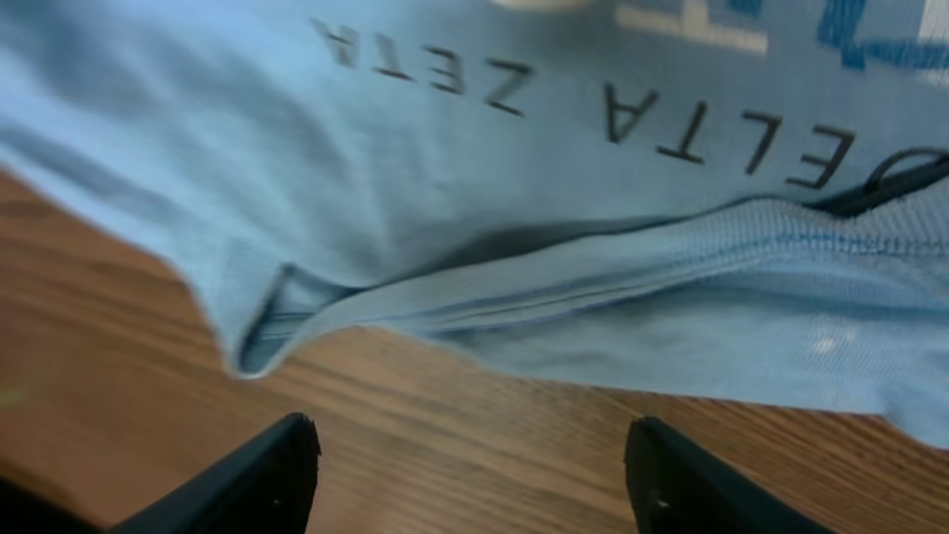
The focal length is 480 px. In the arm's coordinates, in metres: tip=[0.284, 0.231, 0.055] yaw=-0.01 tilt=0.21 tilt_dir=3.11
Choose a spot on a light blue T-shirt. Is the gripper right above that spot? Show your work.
Light blue T-shirt: pixel (485, 177)
Going straight down, the gripper lands at: (512, 296)
Gap right in the image ~ -0.009 m
Gap up in the image ~ 0.037 m
Image right, in the arm's axes = (cos(yaw), sin(yaw)) = (cos(-0.01), sin(-0.01)) = (1.000, -0.010)
Image up, in the arm's axes = (-sin(yaw), cos(yaw)) = (0.010, 1.000)
Move = gap right * image right + gap up * image up = -0.009 * (1.000, -0.010) + 0.037 * (0.010, 1.000) = (-0.009, 0.037) m
Goal = tip + move = (0.284, 0.231) + (-0.009, 0.037) = (0.275, 0.268) m
Length of the move = sqrt((-0.009)**2 + 0.037**2) = 0.038 m
Lined up (within 0.02 m)? 0.038 >= 0.02, so no
